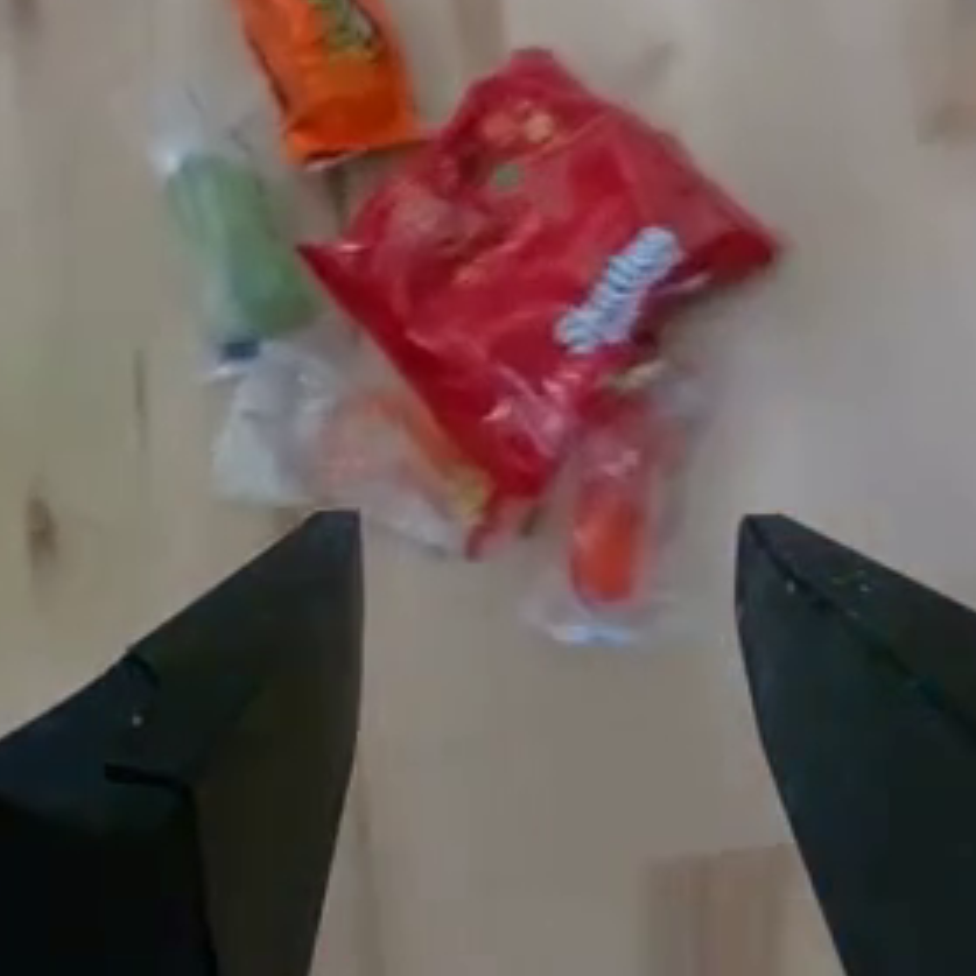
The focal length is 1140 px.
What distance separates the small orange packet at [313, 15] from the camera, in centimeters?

26.6

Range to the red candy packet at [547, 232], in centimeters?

24.0

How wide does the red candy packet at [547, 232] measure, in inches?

3.0

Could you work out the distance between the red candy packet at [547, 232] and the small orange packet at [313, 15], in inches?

3.1

